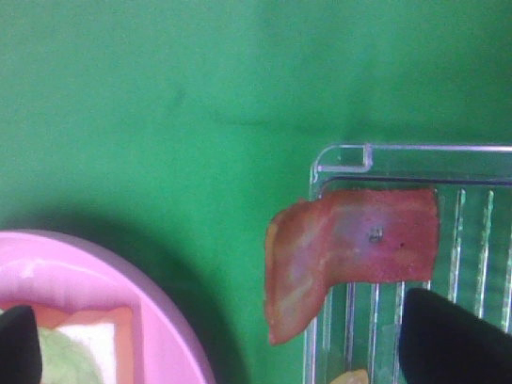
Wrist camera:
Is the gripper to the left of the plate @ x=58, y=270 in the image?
No
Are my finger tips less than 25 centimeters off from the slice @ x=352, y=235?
Yes
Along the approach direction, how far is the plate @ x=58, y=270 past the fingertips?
0.142 meters
